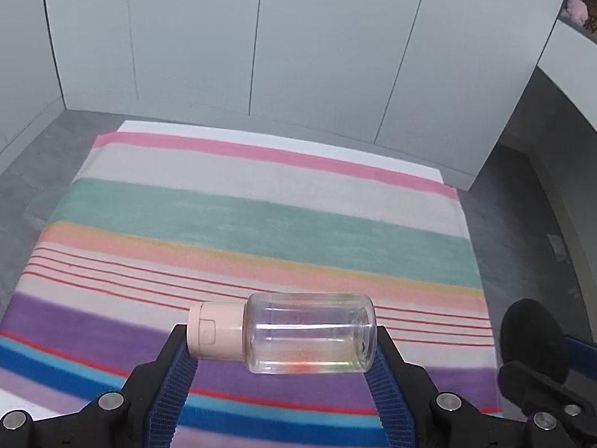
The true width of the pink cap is two centimetres.
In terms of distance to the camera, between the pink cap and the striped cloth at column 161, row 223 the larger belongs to the striped cloth.
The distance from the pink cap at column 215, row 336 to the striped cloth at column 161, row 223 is thirty-three centimetres.
